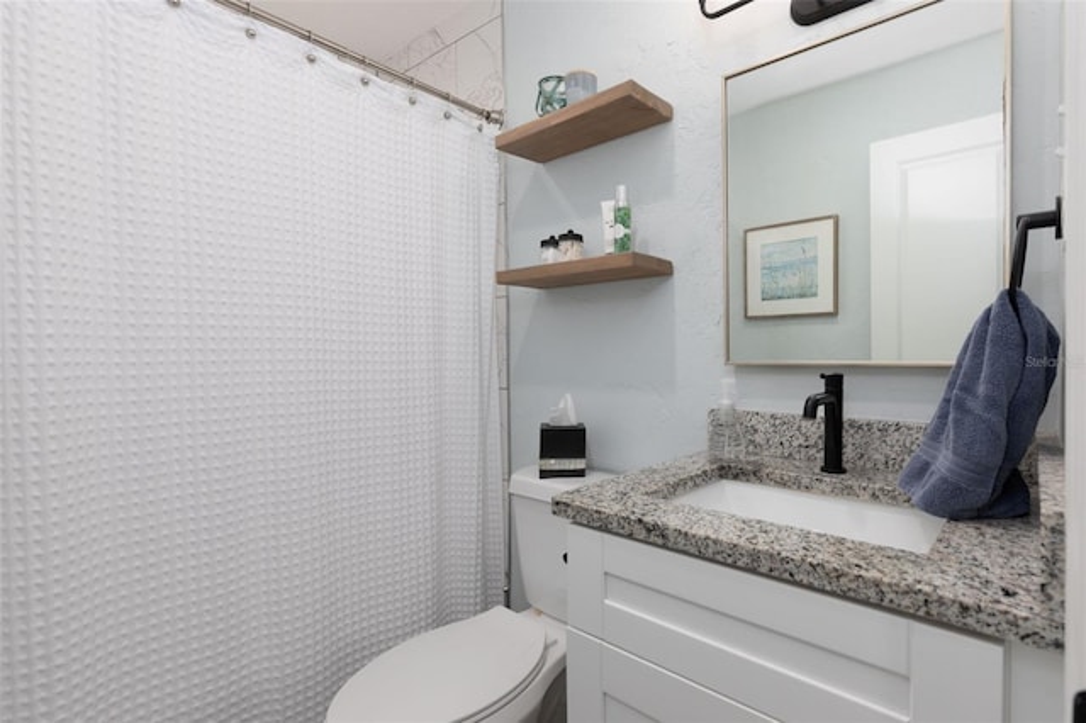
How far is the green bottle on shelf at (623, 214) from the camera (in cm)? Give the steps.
Edges: (623, 184), (623, 252)
True size: about 17.5 cm
Size in pixels = 252 - 184 = 68 px
Focal length: about 540 px
Depth = focal length * true size / size in pixels = 540 * 17.5 / 68 = 139.0 cm
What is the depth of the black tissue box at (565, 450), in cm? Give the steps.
Edges: (562, 425), (562, 477)
True size: about 14.7 cm
Size in pixels = 477 - 425 = 52 px
Depth = focal length * true size / size in pixels = 540 * 14.7 / 52 = 152.7 cm
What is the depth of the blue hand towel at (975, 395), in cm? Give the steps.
Edges: (1031, 300), (929, 514)
True size: about 34.0 cm
Size in pixels = sqrt((1031 - 929)^2 + (514 - 300)^2) = 237 px
Depth = focal length * true size / size in pixels = 540 * 34.0 / 237 = 77.5 cm
